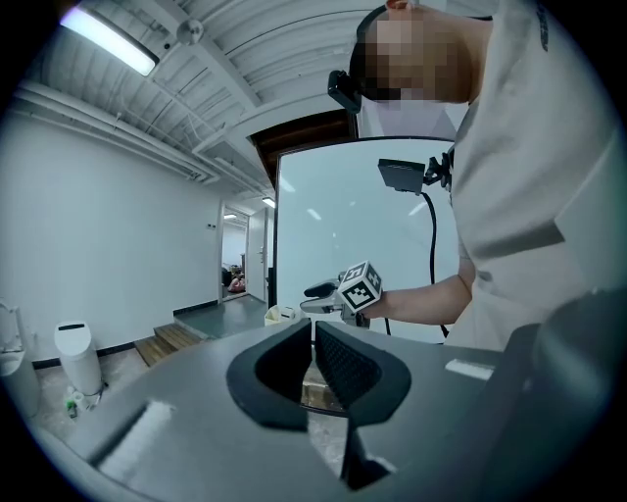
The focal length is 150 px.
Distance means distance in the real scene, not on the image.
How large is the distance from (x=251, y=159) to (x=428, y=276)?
241.9cm

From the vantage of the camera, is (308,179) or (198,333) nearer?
(308,179)

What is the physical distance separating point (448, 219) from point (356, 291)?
509mm

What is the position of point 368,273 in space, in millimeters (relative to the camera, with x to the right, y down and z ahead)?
(115, 48, 289)

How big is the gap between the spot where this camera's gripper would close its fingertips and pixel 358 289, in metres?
0.19

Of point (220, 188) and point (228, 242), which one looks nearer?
point (220, 188)

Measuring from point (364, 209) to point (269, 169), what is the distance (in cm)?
190.5

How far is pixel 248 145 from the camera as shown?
1.60m

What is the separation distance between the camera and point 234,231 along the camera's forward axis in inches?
137.18

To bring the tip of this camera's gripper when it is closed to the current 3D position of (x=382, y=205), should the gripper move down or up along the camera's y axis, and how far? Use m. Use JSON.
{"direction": "up", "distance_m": 0.223}

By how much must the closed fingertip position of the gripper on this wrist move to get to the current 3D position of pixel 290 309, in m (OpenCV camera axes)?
(-0.088, 0.164, 0.401)

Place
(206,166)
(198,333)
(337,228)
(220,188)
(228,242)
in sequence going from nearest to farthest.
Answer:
(337,228)
(198,333)
(206,166)
(220,188)
(228,242)

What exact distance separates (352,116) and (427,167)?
1328 mm

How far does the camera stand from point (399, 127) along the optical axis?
133.3 centimetres

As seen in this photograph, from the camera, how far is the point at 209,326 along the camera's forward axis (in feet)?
5.22

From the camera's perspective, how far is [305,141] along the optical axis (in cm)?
162.2

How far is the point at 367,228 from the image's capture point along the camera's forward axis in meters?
0.54

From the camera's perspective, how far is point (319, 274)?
57.8 cm

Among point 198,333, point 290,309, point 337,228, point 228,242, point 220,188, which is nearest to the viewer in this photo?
point 290,309

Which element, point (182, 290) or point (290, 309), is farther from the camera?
point (182, 290)

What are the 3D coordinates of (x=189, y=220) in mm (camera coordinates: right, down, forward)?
(-2025, -485, 2002)

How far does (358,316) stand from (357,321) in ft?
0.07

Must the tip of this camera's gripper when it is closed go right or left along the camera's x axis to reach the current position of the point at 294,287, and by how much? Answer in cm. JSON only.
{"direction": "left", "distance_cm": 8.4}

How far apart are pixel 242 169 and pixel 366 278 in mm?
2757

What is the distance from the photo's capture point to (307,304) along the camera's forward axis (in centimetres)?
35.0

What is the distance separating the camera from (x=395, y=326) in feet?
1.57

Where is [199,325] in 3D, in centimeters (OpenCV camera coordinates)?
(-153.1, 102.4, 158.5)
